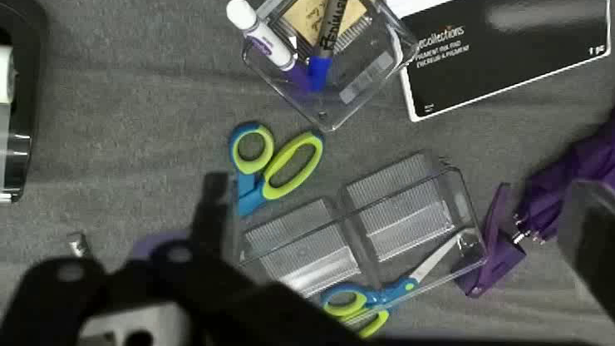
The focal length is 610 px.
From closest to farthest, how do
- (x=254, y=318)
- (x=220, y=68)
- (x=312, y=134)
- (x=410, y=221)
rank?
(x=254, y=318) → (x=220, y=68) → (x=312, y=134) → (x=410, y=221)

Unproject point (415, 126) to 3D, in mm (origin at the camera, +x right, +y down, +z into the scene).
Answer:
(104, -45, 586)

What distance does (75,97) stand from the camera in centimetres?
50.3

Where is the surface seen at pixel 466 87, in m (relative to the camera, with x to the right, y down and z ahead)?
(0.148, -0.080, 0.567)

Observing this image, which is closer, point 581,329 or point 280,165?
point 280,165

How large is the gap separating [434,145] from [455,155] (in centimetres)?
2.7

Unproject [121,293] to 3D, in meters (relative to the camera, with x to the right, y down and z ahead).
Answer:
(-0.034, 0.022, 0.113)

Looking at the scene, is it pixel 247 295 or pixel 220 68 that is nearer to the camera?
pixel 247 295

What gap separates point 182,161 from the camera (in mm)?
556

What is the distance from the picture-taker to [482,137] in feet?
1.994

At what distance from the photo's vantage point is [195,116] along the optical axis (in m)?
0.534

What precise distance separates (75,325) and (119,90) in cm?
43.9

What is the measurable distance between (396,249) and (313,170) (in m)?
0.140

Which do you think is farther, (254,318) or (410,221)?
(410,221)

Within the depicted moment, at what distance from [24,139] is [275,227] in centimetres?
24.9

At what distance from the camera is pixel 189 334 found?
11.6 centimetres

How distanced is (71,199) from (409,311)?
396mm

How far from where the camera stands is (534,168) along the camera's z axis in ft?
2.106

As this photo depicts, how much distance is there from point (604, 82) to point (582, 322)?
1.113ft

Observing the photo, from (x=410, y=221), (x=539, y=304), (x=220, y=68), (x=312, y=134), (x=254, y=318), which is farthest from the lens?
(x=539, y=304)

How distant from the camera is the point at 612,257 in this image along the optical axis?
14.1 cm

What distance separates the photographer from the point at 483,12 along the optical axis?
20.84 inches

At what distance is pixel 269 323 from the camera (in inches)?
3.59
